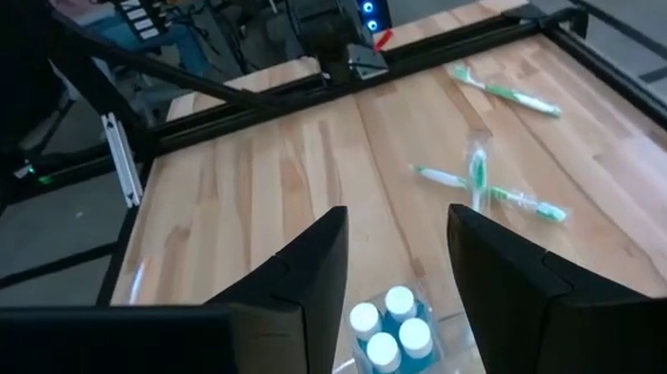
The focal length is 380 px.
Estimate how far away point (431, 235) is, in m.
0.435
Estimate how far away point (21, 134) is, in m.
2.608
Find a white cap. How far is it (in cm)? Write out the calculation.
Location: (415, 339)
Opposite edges: (399, 338), (431, 338)
Apparent size = 431 - 399 = 32 px
Physical size ≈ 2.2 cm
Distance from the camera = focal length * physical size / apparent size = 380 * 2.2 / 32 = 26.1 cm
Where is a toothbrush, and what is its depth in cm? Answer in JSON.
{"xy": [460, 70], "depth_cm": 63.3}
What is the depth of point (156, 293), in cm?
46.5
